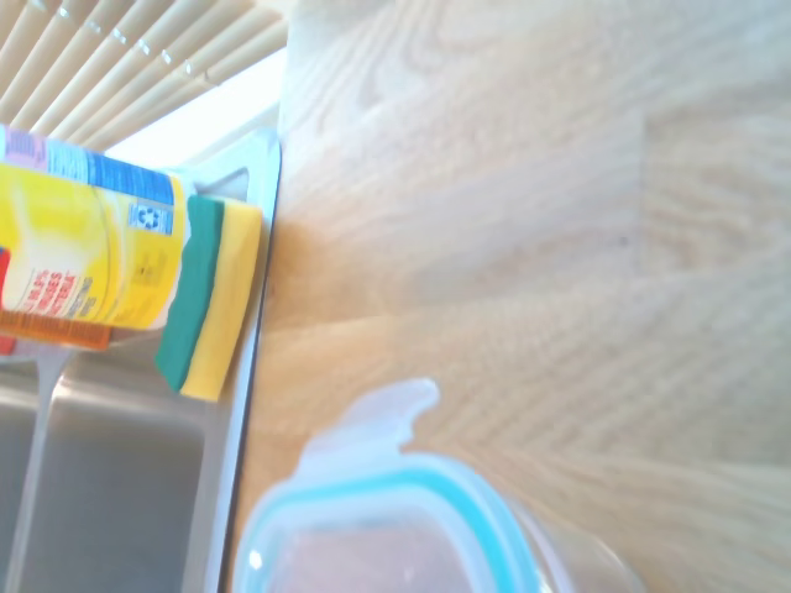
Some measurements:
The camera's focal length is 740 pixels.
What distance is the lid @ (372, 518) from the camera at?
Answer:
0.188 m.
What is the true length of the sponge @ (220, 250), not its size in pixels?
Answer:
0.107 m.
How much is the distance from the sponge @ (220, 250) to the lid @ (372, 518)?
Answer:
0.242 m.
